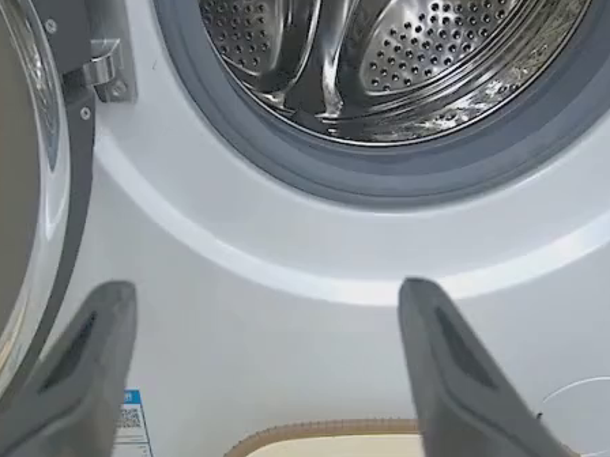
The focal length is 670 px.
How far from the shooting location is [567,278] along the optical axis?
1.748ft

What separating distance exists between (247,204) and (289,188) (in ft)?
0.115

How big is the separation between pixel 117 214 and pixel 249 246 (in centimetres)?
10.6

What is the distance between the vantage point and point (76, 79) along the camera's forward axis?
0.404 m

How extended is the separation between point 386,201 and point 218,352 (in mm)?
193

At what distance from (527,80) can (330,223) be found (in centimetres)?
18.7

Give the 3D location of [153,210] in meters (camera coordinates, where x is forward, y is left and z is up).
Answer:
(0.494, 0.115, 0.014)

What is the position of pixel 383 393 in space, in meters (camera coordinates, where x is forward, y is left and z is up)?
(0.595, -0.068, -0.149)

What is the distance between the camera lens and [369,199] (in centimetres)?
51.3

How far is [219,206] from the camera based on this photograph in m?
0.510

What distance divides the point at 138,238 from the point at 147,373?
14.0 cm

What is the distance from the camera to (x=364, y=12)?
31.68 inches

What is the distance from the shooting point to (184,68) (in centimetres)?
45.4

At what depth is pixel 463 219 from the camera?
0.522m

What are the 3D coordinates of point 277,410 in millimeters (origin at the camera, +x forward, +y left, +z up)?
(602, 28, -167)

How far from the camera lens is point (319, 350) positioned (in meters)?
0.565

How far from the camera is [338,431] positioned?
0.535 m
